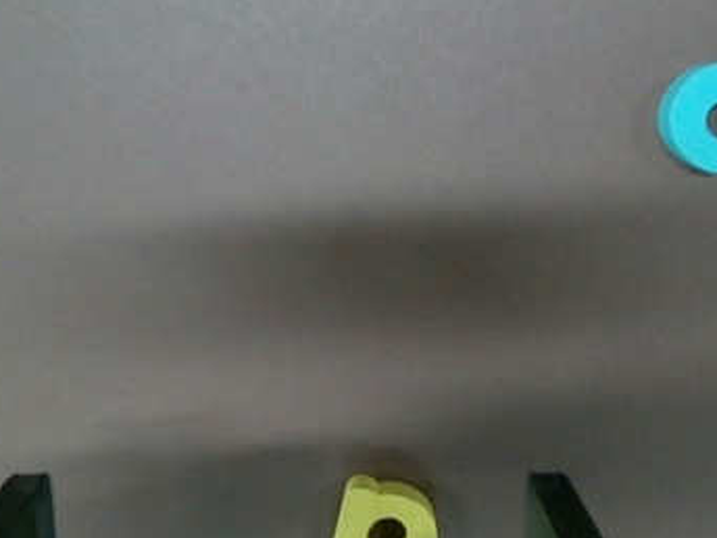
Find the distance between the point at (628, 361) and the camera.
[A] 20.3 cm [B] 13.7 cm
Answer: A
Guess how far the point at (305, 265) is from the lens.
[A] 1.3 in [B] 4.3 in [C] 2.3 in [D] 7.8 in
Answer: D
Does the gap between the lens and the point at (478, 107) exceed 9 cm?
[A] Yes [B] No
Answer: A
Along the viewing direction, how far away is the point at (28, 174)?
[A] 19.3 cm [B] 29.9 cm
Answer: A
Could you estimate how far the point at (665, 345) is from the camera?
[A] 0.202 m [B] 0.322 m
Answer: A
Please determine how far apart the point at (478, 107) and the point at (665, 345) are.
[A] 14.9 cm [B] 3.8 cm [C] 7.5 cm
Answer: C
